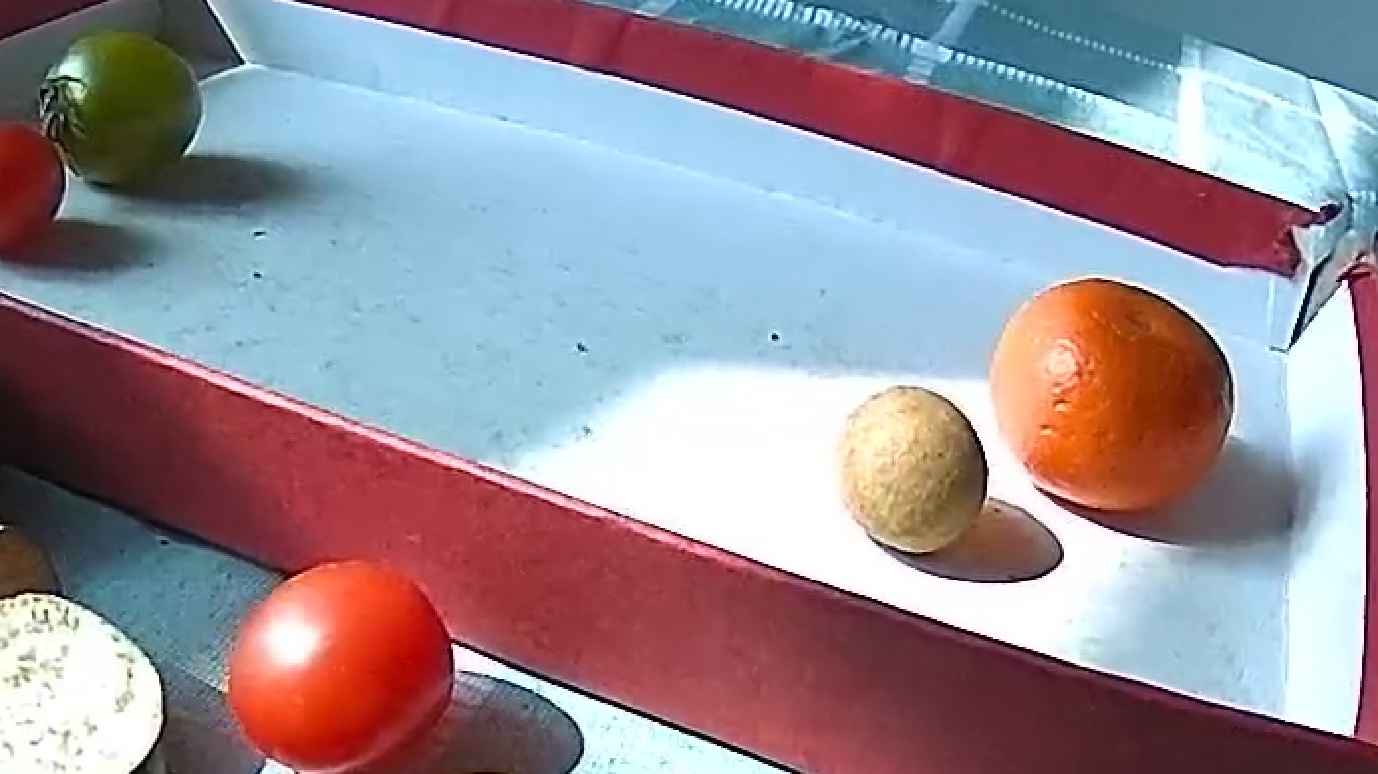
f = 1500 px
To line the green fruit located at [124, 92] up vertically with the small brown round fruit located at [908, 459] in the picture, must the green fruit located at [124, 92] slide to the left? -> no
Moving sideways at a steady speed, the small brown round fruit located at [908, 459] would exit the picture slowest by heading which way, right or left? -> left
